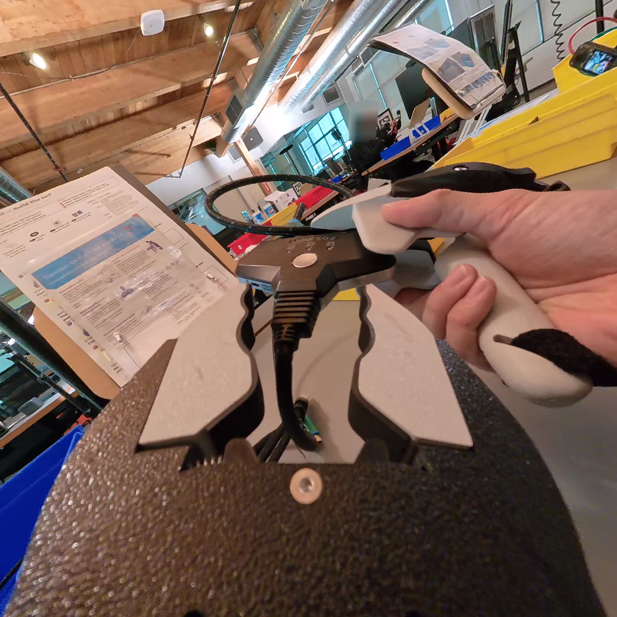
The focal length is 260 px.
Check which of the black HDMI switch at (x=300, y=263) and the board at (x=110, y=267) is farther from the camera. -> board
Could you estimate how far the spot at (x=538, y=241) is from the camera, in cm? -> 11.2
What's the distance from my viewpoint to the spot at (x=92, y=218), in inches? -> 20.9
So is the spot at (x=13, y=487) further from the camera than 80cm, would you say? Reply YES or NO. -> NO
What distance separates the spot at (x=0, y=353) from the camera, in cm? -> 119.9
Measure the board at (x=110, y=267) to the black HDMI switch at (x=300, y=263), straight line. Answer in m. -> 0.516
